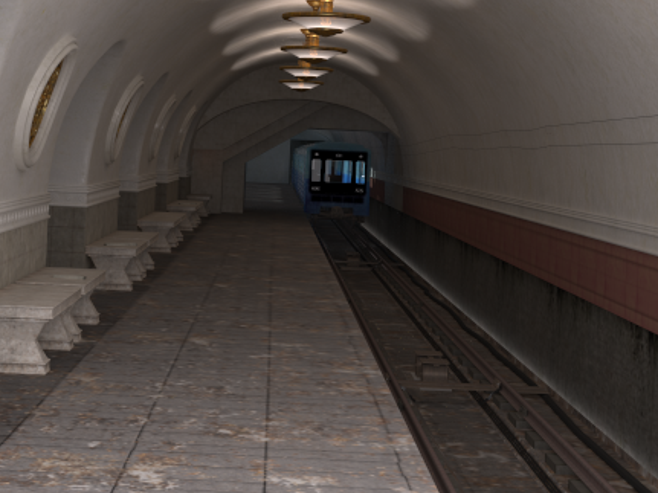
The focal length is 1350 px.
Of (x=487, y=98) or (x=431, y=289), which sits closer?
(x=487, y=98)

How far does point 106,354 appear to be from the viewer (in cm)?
1117

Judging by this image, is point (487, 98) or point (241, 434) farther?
point (487, 98)

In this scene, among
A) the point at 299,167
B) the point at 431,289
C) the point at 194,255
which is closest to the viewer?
the point at 194,255

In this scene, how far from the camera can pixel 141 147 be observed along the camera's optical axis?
859 inches

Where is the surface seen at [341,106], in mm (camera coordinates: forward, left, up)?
(34998, -319, 3638)

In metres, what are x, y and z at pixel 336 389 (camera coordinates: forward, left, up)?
(10.11, -0.05, -1.05)

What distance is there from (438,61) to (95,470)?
48.5 feet

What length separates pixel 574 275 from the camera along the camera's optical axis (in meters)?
15.3

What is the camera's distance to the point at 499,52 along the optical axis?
1647cm

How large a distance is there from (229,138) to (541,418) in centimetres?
2243

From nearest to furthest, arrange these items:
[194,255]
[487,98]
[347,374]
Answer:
[347,374]
[487,98]
[194,255]

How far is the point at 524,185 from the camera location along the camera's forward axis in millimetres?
18312

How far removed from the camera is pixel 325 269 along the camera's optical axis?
20.4 meters

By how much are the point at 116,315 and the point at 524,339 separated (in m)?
6.89

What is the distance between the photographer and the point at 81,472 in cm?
721

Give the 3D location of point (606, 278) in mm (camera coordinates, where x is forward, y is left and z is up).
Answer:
(13845, -2782, -310)

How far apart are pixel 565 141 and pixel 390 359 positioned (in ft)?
16.7

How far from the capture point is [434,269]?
95.2 feet

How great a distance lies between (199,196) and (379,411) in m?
25.2

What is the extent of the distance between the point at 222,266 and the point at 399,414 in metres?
10.9

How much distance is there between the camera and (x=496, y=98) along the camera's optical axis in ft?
61.0

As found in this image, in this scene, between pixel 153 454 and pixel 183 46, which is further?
pixel 183 46
